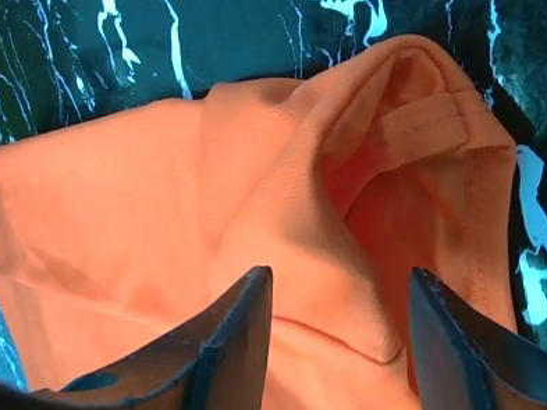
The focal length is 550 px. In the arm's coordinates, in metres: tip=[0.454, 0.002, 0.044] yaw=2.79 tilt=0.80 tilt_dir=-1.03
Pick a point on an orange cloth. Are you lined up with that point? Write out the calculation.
Orange cloth: pixel (359, 173)
Spot straight below the gripper: (347, 271)
Error right in the image ~ -0.005 m (as if seen from straight overhead; perspective puts the point's pixel right of the landing spot)
Error up in the image ~ 0.025 m
Image right, in the arm's axes = (cos(yaw), sin(yaw)) = (cos(2.79), sin(2.79)) = (-0.939, 0.344)
Image up, in the arm's axes = (-sin(yaw), cos(yaw)) = (-0.344, -0.939)
Move = error right * image right + error up * image up = -0.005 * (-0.939, 0.344) + 0.025 * (-0.344, -0.939) = (-0.004, -0.025) m
Target = tip + move = (0.454, 0.002) + (-0.004, -0.025) = (0.450, -0.023) m
Length of the move = sqrt((-0.004)**2 + (-0.025)**2) = 0.025 m
Lined up (within 0.02 m)? 0.025 >= 0.02, so no
